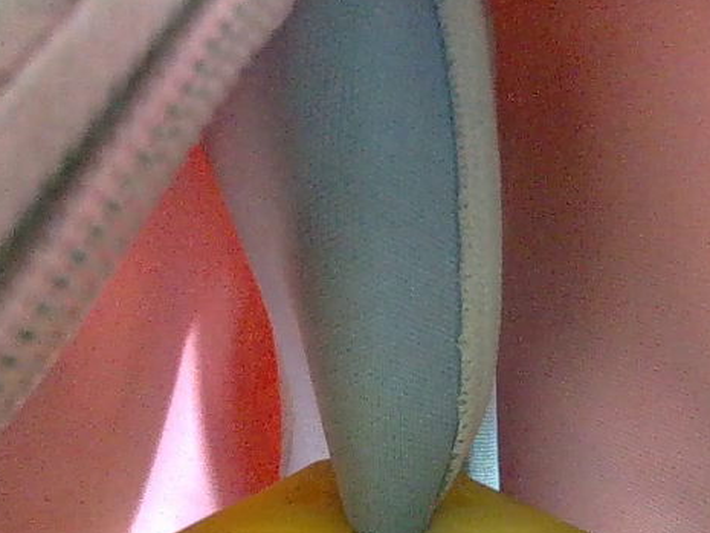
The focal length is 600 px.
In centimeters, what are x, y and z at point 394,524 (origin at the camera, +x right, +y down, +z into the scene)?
(0.5, 3.0, 6.9)

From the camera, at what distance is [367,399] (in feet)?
0.233

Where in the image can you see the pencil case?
(384, 225)

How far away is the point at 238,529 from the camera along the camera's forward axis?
0.071 metres

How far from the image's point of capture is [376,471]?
2.75 inches

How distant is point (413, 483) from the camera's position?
0.228ft

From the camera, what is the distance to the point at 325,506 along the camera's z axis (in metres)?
0.076

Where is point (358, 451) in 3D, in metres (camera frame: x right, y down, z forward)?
(0.000, 0.022, 0.071)

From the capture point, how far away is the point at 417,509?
0.228ft

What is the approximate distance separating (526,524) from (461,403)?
0.054 feet

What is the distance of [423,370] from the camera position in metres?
0.071

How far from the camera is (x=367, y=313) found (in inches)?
2.84
